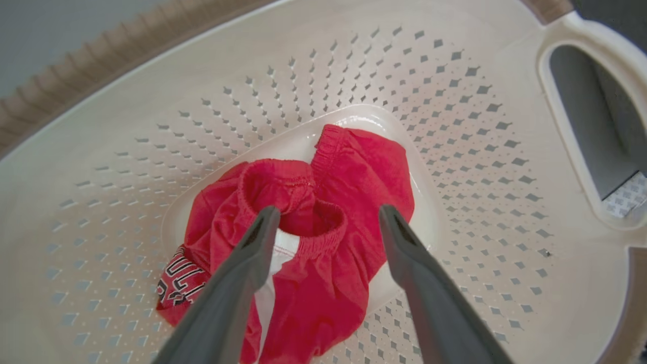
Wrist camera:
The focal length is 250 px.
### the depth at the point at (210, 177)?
22.2 cm

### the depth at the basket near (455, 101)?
16.4 cm

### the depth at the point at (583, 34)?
9.4 cm

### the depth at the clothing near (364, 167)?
19.9 cm

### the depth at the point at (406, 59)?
16.6 cm

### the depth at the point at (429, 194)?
23.9 cm

